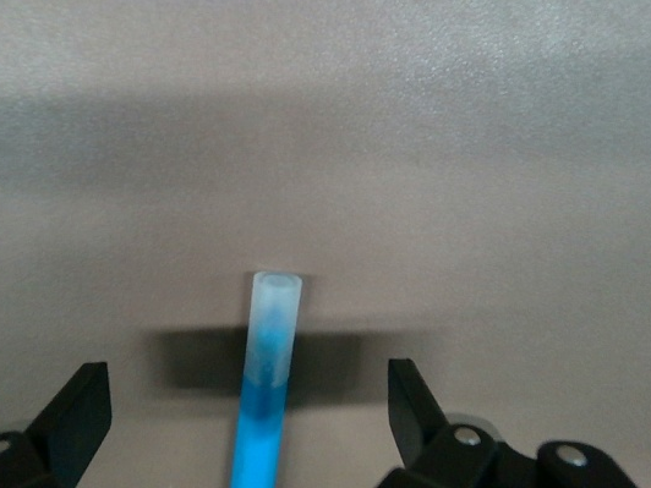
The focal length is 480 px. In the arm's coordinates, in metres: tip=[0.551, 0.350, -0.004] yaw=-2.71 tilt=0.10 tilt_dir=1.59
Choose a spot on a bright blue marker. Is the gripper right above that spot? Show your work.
Bright blue marker: pixel (268, 396)
Going straight down, the gripper lands at: (249, 368)
Error right in the picture ≈ 0.007 m
Error up in the picture ≈ -0.001 m
Picture right, in the arm's axes = (cos(yaw), sin(yaw)) = (cos(-2.71), sin(-2.71)) = (-0.908, -0.418)
Picture up, in the arm's axes = (-sin(yaw), cos(yaw)) = (0.418, -0.908)
Move = error right × picture right + error up × picture up = 0.007 × (-0.908, -0.418) + (-0.001) × (0.418, -0.908) = (-0.007, -0.002) m
Target = tip + move = (0.551, 0.350) + (-0.007, -0.002) = (0.544, 0.348) m
Length of the move = √((-0.007)² + (-0.002)²) = 0.007 m
Lined up (within 0.02 m)? 0.007 < 0.02, so yes
